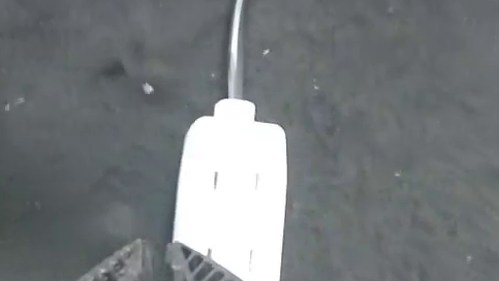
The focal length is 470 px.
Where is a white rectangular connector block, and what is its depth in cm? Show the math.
Location: (232, 170)
Edges: (177, 191), (285, 199)
Size in pixels = √((285 - 177)² + (199 - 191)²) = 108 px
Real size ≈ 3.5 cm
Distance from the camera = focal length × real size / size in pixels = 470 × 3.5 / 108 = 15.2 cm
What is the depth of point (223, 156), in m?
0.148
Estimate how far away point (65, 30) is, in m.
0.150
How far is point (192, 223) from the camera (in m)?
0.142
